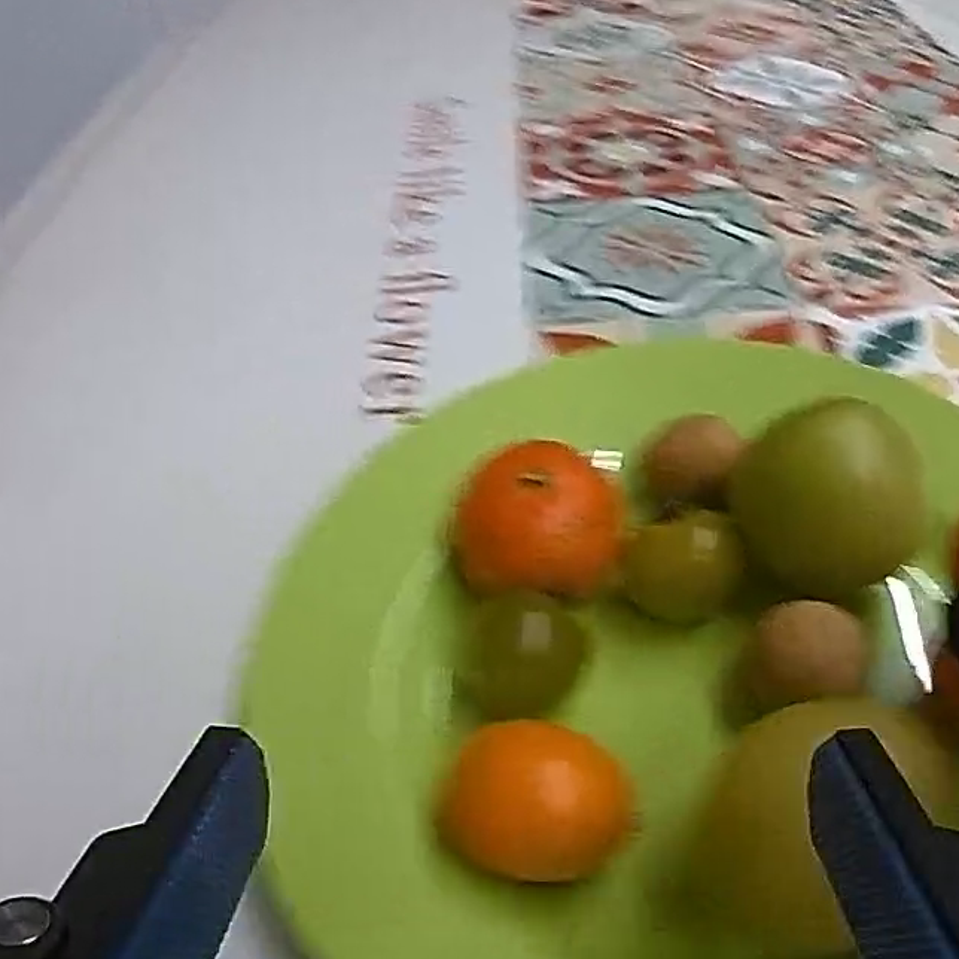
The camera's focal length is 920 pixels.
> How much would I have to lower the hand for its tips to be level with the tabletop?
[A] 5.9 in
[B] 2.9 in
[B] 2.9 in
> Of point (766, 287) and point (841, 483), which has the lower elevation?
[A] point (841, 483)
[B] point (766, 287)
[B] point (766, 287)
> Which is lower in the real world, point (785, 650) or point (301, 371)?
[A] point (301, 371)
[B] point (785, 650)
[A] point (301, 371)
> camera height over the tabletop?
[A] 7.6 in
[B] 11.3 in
[A] 7.6 in
